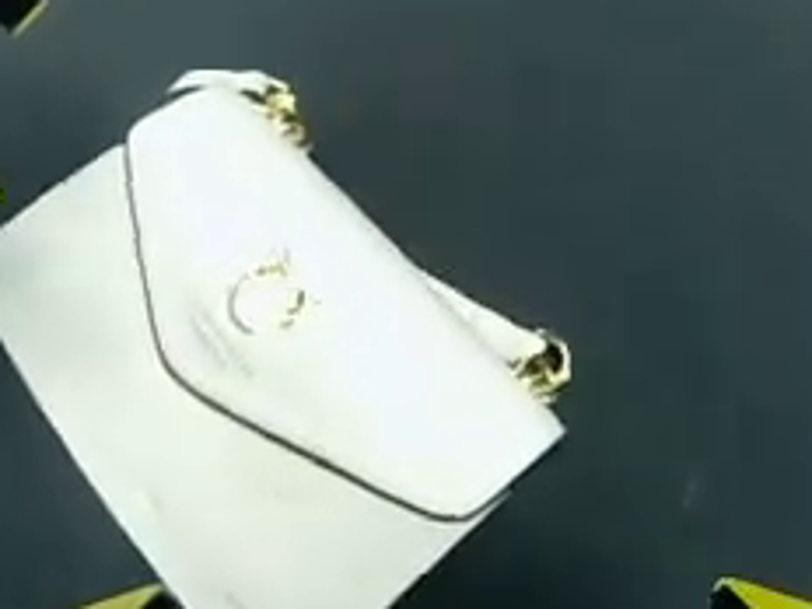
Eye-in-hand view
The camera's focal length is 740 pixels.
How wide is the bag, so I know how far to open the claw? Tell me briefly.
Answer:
Something like 5.2 inches.
